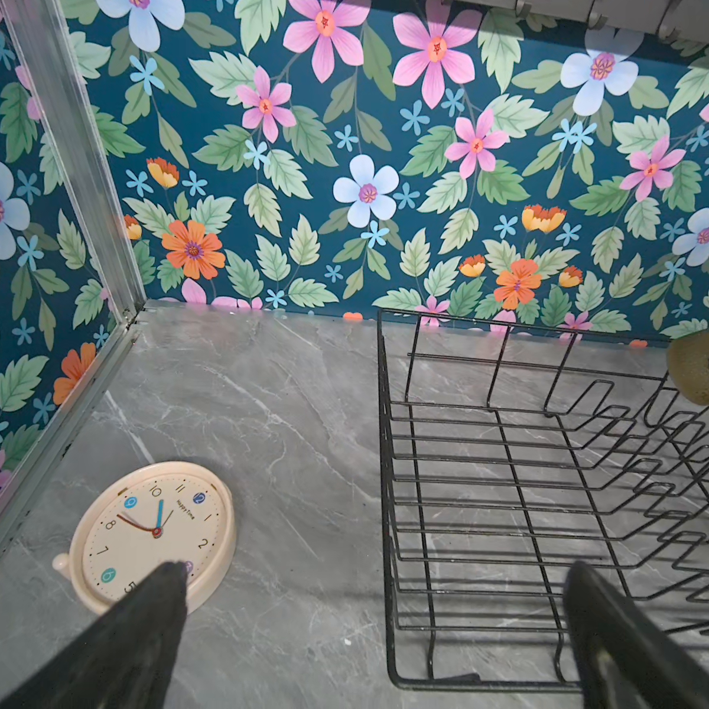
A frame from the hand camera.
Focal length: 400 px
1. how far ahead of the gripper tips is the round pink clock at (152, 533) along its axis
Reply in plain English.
Still 18.0cm.
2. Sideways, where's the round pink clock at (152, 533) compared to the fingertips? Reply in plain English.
From here, 18.7cm to the left.
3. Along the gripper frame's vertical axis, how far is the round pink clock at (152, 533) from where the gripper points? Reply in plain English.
Go 18.7cm down.
